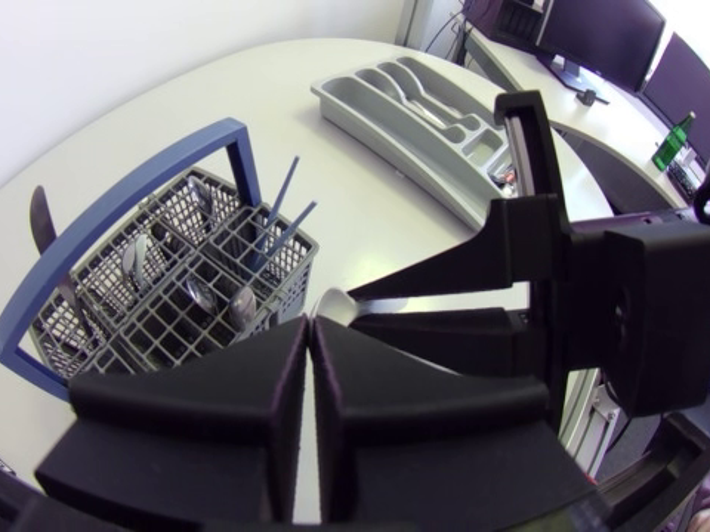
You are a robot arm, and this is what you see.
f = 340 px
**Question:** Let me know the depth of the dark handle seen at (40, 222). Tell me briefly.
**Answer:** It's roughly 12.2 cm from the lens.

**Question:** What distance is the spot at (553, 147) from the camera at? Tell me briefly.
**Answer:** That's 10.9 cm.

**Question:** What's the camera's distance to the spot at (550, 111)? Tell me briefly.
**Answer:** I'd estimate 75.5 cm.

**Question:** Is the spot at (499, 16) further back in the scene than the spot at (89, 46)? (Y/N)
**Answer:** Y

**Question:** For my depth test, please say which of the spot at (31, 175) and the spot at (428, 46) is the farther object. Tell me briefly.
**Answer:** It would be the spot at (428, 46).

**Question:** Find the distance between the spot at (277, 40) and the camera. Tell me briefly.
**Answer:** 70.2 cm or so.

